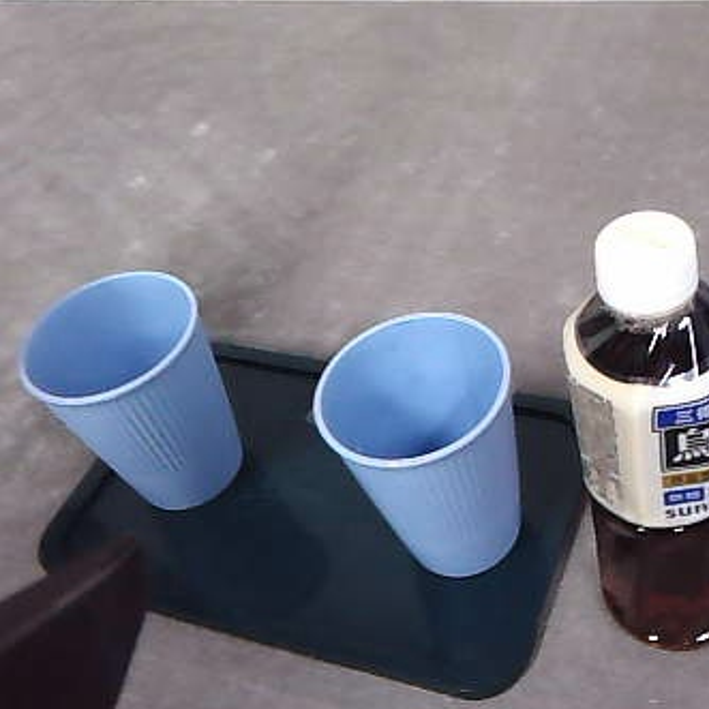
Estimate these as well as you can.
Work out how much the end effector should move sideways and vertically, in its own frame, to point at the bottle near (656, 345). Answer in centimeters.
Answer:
right by 4.9 cm, then down by 4.0 cm
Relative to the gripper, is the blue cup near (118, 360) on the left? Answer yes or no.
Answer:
yes
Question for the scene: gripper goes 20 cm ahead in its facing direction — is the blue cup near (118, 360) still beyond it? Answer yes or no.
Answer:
yes
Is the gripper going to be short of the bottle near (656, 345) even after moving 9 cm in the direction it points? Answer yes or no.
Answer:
yes
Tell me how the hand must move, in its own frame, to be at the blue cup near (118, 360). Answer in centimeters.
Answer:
left by 19.1 cm, then down by 12.0 cm, then forward by 34.9 cm
